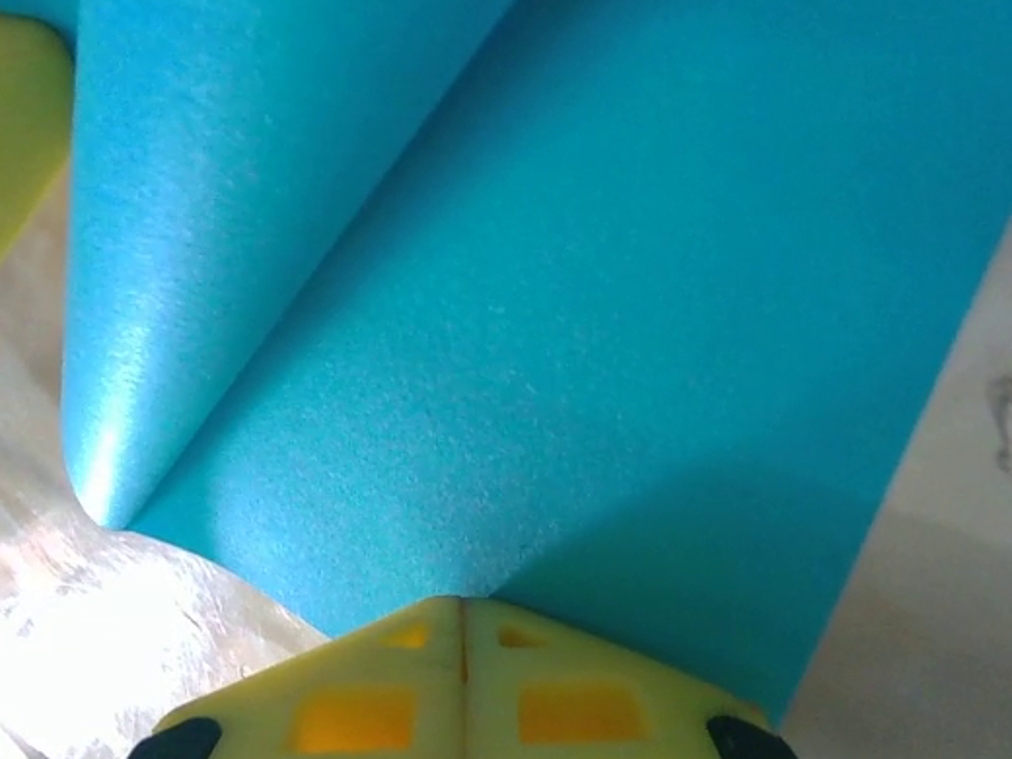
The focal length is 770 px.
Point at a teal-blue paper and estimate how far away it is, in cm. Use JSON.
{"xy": [604, 370], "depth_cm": 6.8}
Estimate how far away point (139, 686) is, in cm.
16.7
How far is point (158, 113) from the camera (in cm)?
6.3
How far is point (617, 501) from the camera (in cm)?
7.2
